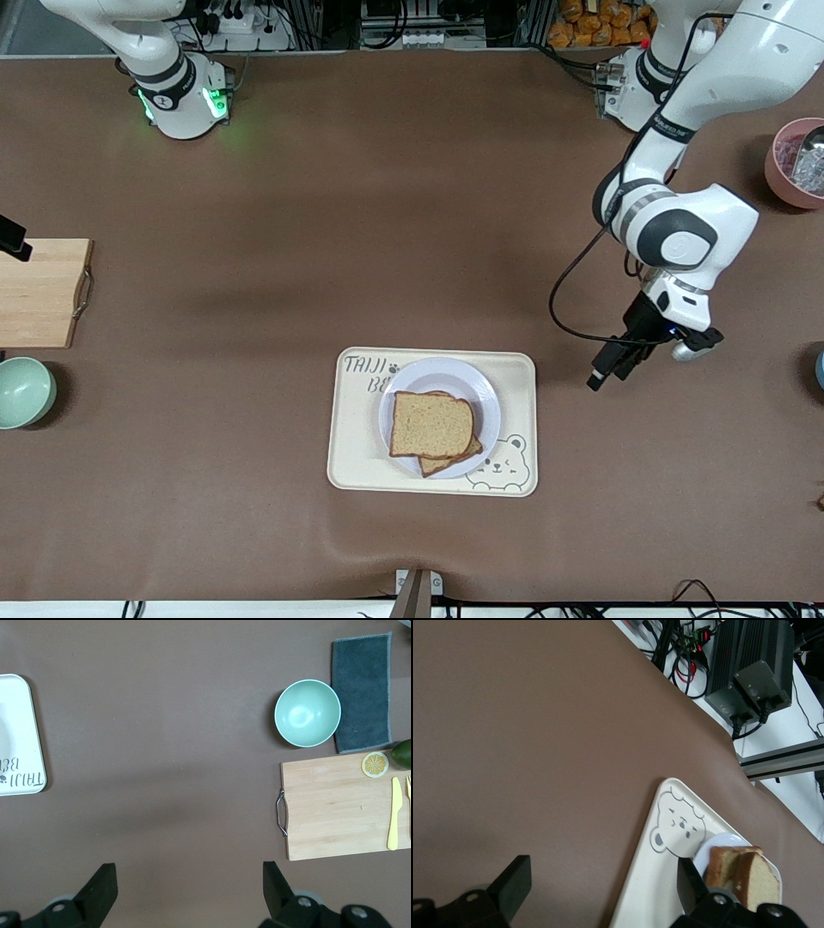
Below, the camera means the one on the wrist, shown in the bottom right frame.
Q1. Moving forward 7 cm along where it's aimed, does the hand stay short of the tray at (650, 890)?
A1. Yes

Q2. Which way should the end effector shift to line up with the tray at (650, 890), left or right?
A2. right

